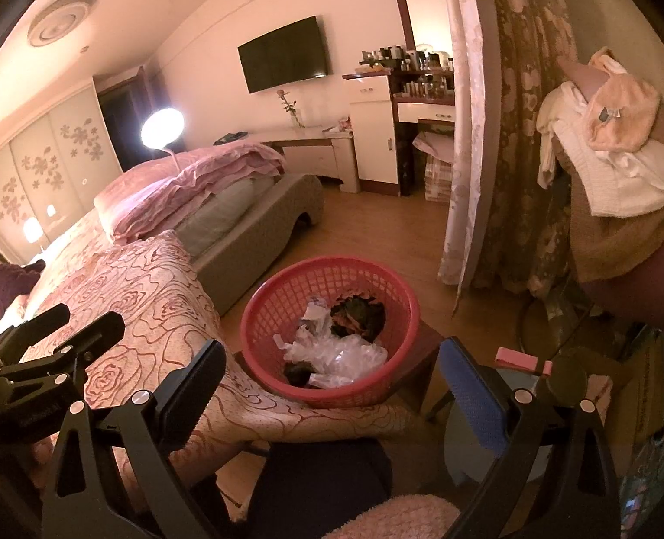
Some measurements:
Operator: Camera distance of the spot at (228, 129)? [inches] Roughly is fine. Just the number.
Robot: 103
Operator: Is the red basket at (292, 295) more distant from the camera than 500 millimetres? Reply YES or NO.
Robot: NO
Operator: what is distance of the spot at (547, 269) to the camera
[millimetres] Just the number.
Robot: 606
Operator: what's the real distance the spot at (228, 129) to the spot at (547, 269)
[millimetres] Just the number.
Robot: 3183
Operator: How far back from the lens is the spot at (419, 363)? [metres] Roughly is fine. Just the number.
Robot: 0.43
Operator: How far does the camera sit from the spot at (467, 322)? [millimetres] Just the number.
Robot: 853
